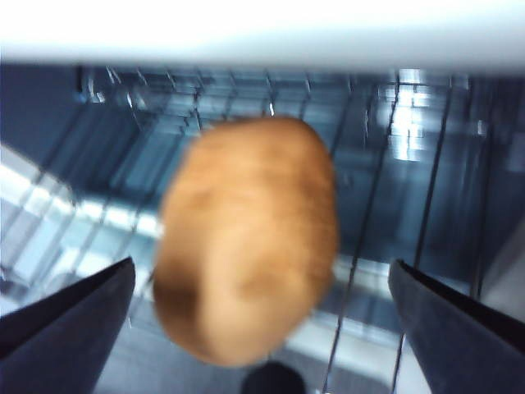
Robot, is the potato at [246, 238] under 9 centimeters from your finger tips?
Yes
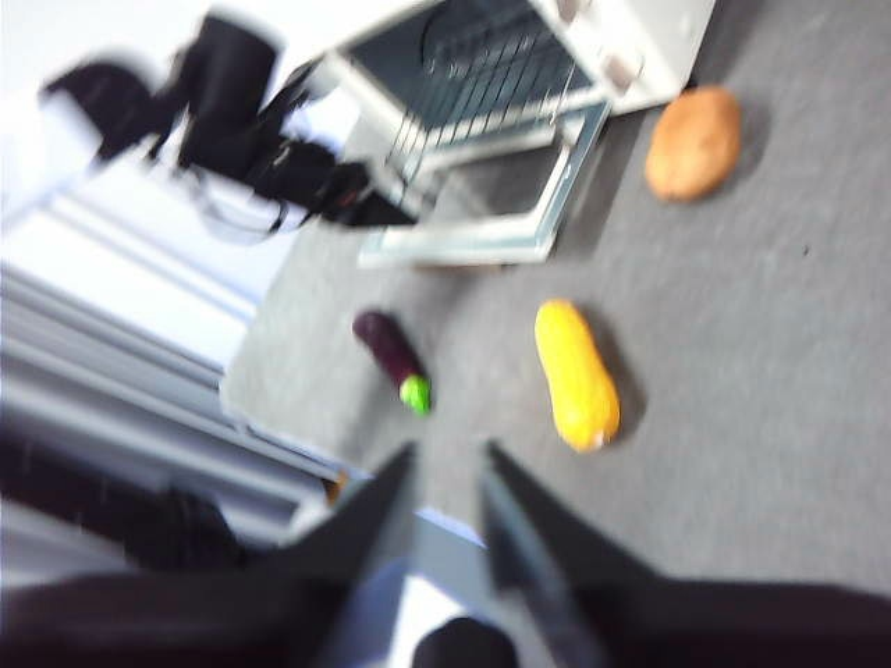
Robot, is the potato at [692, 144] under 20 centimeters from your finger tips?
No
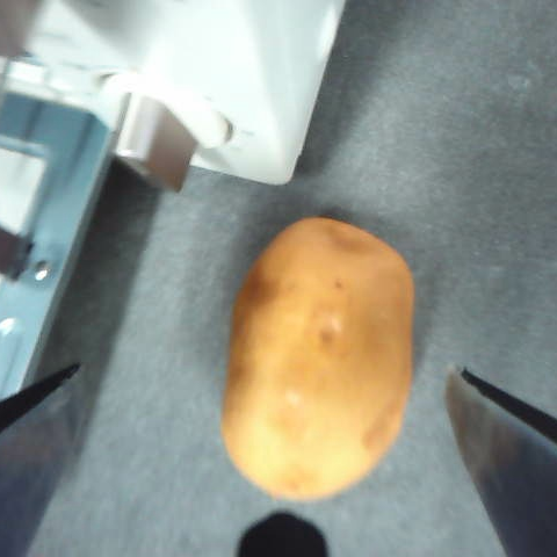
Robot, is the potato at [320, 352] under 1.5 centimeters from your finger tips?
No
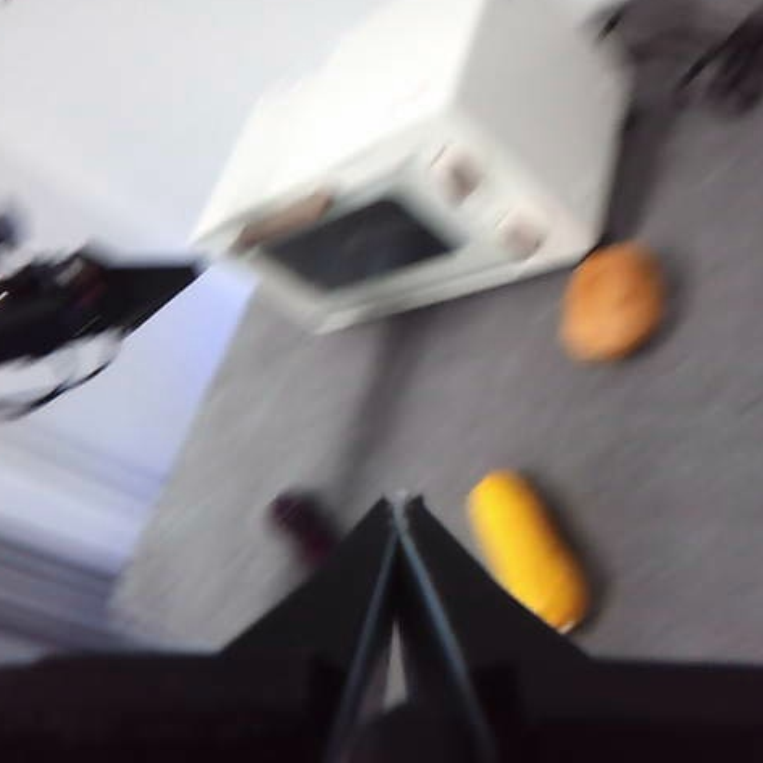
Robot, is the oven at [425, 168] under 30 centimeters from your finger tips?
No
